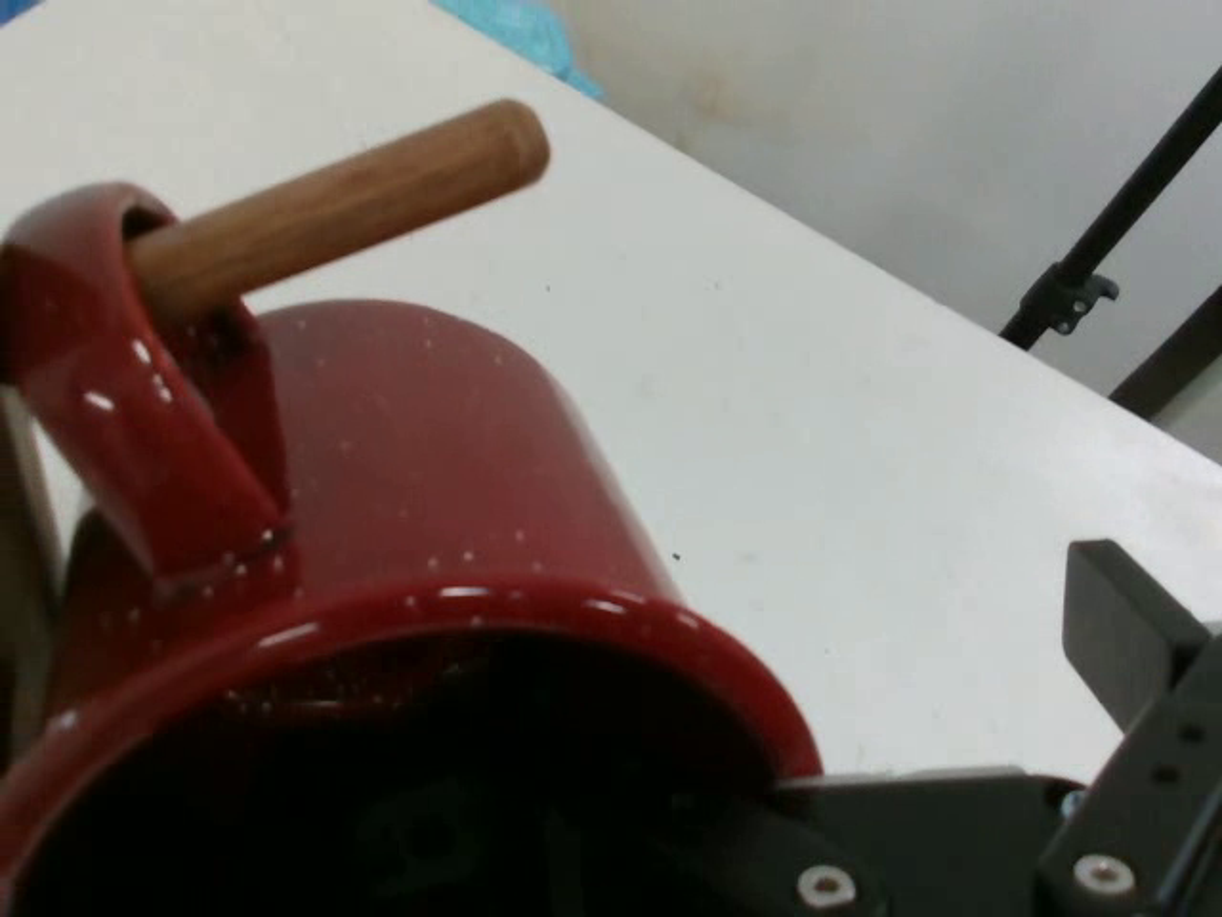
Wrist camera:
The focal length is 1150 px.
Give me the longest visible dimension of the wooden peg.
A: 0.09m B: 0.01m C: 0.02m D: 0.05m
D
